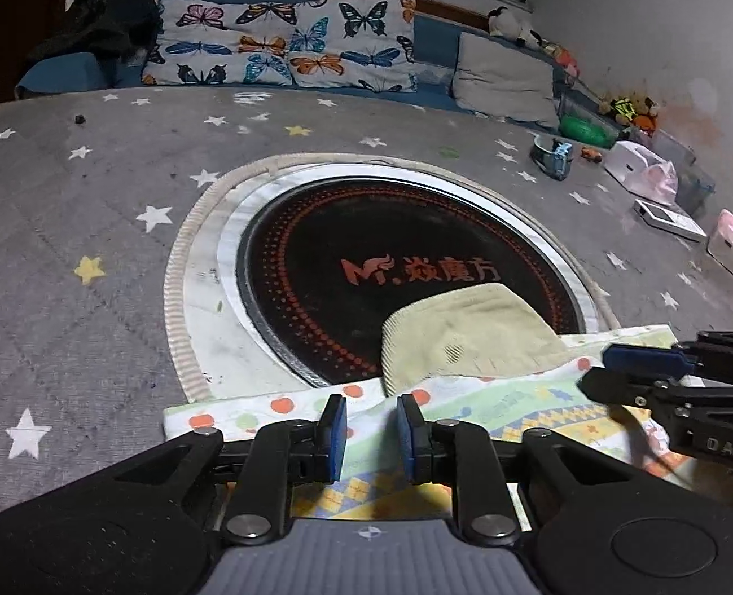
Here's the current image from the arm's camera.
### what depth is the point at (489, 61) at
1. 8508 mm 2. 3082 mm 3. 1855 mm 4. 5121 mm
3

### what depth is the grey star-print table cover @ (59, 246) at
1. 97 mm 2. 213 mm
2

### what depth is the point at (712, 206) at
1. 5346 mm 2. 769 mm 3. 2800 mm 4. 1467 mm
4

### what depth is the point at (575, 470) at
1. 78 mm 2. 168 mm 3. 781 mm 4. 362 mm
1

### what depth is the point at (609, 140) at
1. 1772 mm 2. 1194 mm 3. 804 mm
1

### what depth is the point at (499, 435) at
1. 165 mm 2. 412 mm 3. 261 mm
1

